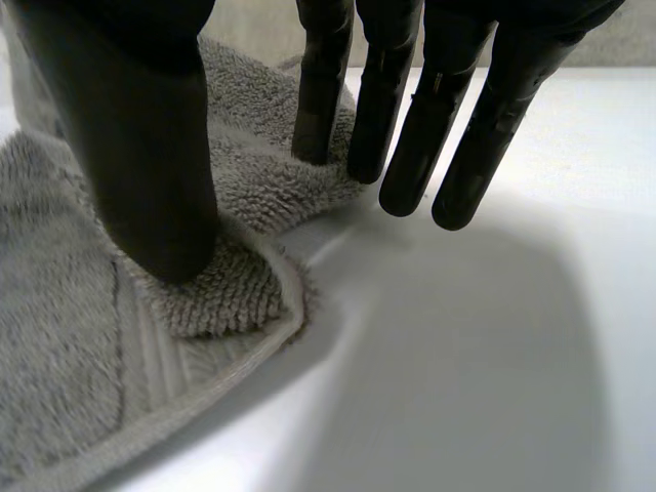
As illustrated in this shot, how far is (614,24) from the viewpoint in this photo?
0.548 m

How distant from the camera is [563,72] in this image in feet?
1.807
